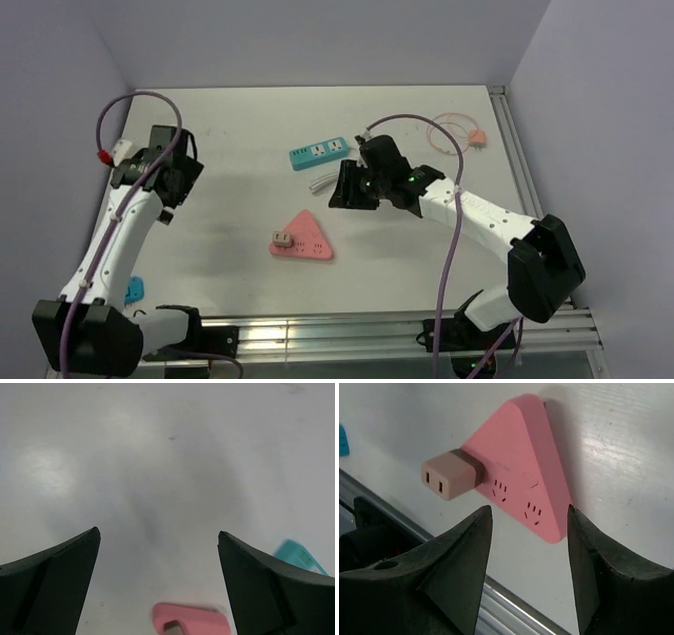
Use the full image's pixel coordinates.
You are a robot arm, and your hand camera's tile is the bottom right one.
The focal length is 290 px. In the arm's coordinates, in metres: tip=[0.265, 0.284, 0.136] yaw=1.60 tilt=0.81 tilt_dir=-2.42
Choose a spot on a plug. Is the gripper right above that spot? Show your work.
Plug: pixel (449, 475)
Going straight down, the gripper lands at: (614, 465)
Gap right in the image ≈ -0.122 m
Gap up in the image ≈ -0.010 m
Image right, in the arm's axes = (cos(yaw), sin(yaw)) = (cos(1.60), sin(1.60)) = (-0.029, 1.000)
Image up, in the arm's axes = (-sin(yaw), cos(yaw)) = (-1.000, -0.029)
Move = gap right × image right + gap up × image up = -0.122 × (-0.029, 1.000) + (-0.010) × (-1.000, -0.029) = (0.014, -0.122) m
New position = tip + move = (0.265, 0.284) + (0.014, -0.122) = (0.279, 0.162) m
Length of the move = √(0.014² + (-0.122)²) = 0.123 m
Lined up (within 0.02 m)? 0.123 ≥ 0.02, so no
